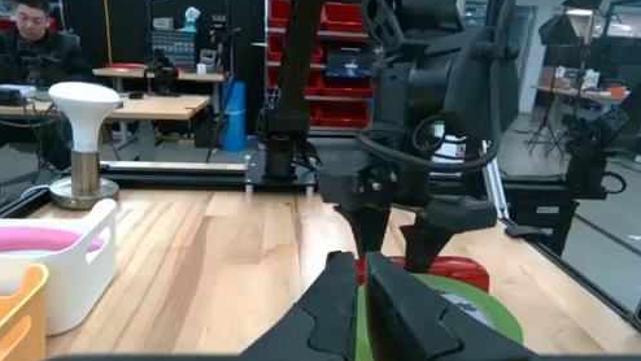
(1) What distance is the pink roll at <13, 238> from the robot's fingertips?
1: 432 mm 2: 631 mm
Solution: 1
